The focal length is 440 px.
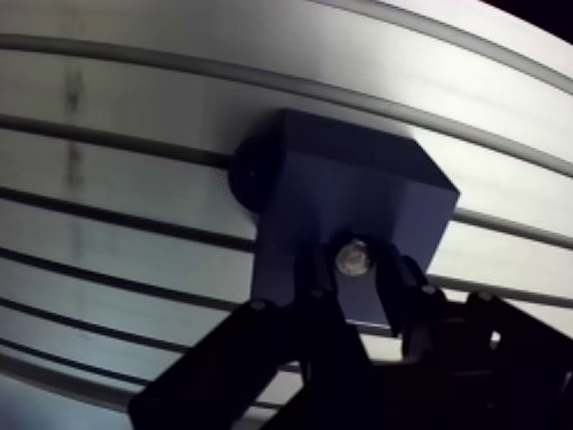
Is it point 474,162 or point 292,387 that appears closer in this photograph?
point 474,162

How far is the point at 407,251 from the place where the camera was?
0.599 ft

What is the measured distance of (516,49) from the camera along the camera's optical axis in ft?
0.684

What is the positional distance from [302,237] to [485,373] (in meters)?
0.102

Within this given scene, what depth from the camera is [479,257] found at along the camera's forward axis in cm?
27.1

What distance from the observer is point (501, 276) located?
0.914 ft

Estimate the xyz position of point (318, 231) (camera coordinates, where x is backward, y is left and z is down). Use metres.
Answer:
(-0.177, -0.013, 0.007)

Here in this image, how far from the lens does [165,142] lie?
0.240 m

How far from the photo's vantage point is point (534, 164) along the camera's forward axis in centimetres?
24.2

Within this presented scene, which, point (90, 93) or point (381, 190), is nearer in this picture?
point (381, 190)

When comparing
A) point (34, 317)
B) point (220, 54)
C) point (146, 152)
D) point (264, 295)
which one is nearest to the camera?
point (264, 295)

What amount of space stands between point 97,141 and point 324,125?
0.131 m

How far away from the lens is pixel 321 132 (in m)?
0.198

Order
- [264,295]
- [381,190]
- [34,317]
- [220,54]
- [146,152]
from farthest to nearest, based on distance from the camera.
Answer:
[34,317] → [146,152] → [220,54] → [264,295] → [381,190]

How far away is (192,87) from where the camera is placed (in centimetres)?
22.0

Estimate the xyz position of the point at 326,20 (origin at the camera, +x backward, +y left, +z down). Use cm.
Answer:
(-20.5, -2.0, -9.8)

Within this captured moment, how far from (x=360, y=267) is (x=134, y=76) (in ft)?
0.496

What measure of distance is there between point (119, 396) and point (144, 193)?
7.68 inches

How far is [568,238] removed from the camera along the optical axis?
0.894 feet

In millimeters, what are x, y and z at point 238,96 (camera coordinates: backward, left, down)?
(-223, 25, -62)

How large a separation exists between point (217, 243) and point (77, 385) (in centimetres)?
19.8

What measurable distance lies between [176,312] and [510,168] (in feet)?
0.778

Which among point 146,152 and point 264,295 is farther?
point 146,152
